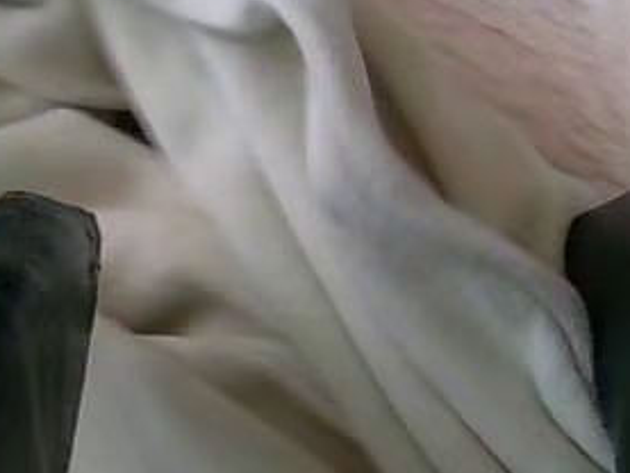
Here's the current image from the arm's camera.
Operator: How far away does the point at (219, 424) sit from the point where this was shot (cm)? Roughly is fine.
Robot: 11cm
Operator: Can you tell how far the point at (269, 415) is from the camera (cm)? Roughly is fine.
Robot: 12cm
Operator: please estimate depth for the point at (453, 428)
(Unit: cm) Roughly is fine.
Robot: 11cm
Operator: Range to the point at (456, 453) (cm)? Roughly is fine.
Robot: 11cm
